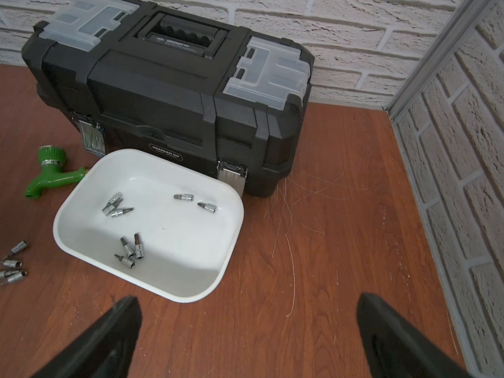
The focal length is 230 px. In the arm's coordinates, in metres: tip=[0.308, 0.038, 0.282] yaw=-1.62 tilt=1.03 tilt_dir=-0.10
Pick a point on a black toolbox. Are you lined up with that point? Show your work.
Black toolbox: pixel (164, 81)
Going straight down, the gripper lands at: (234, 327)
Offset right in the image ≈ -0.106 m
Offset up in the image ≈ 0.248 m
Image right, in the arm's axes = (cos(yaw), sin(yaw)) = (cos(-1.62), sin(-1.62)) = (-0.049, -0.999)
Image up, in the arm's axes = (-sin(yaw), cos(yaw)) = (0.999, -0.049)
Move = offset right × image right + offset up × image up = -0.106 × (-0.049, -0.999) + 0.248 × (0.999, -0.049) = (0.253, 0.094) m
Target = tip + move = (0.308, 0.038) + (0.253, 0.094) = (0.561, 0.132) m
Length of the move = √(0.253² + 0.094²) = 0.270 m
Lined up (within 0.02 m)? 0.270 ≥ 0.02, so no
